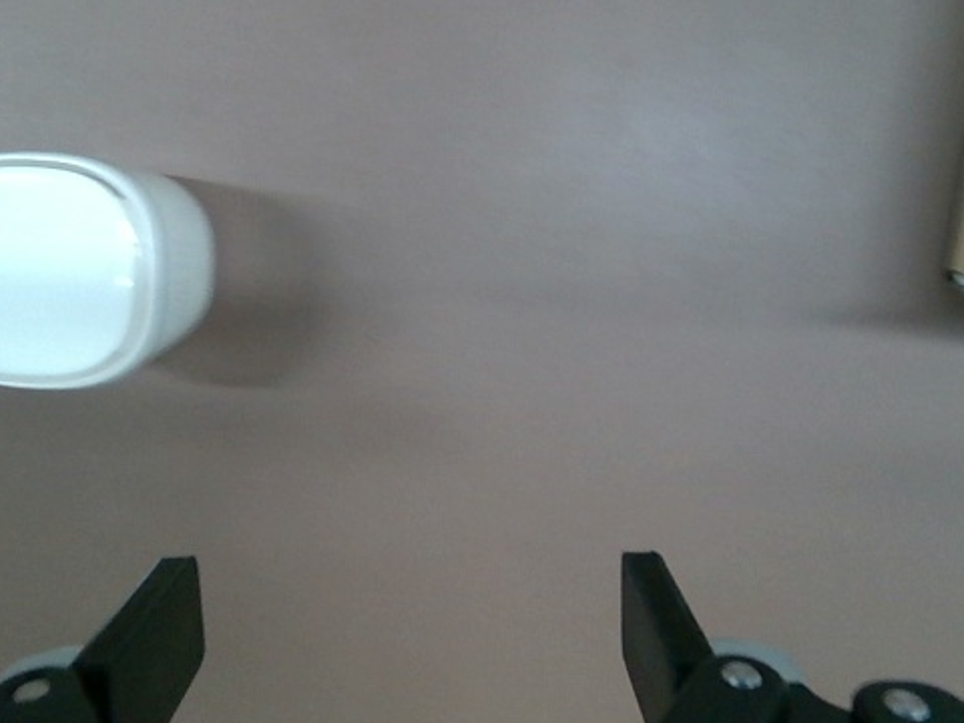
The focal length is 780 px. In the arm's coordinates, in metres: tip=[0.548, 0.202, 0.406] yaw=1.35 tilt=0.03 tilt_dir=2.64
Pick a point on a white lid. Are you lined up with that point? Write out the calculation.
White lid: at (31, 276)
Where the gripper would land: (451, 307)
Gap right in the image ≈ -0.227 m
Gap up in the image ≈ 0.038 m
Image right, in the arm's axes = (cos(yaw), sin(yaw)) = (cos(1.35), sin(1.35)) = (0.219, 0.976)
Image up, in the arm's axes = (-sin(yaw), cos(yaw)) = (-0.976, 0.219)
Move = gap right * image right + gap up * image up = -0.227 * (0.219, 0.976) + 0.038 * (-0.976, 0.219) = (-0.087, -0.213) m
New position = tip + move = (0.548, 0.202) + (-0.087, -0.213) = (0.461, -0.011) m
Length of the move = sqrt((-0.087)^2 + (-0.213)^2) = 0.230 m
Lined up (within 0.02 m)? 0.230 >= 0.02, so no
